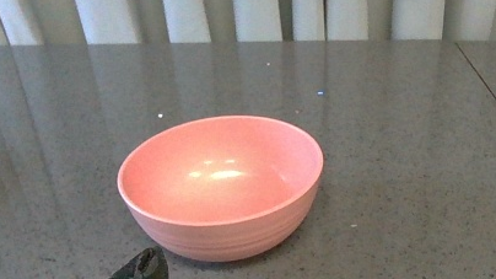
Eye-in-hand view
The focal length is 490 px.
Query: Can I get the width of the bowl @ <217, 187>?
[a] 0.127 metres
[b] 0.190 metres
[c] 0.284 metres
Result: a
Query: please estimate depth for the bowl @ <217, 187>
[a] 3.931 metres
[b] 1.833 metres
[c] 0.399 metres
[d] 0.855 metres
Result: c
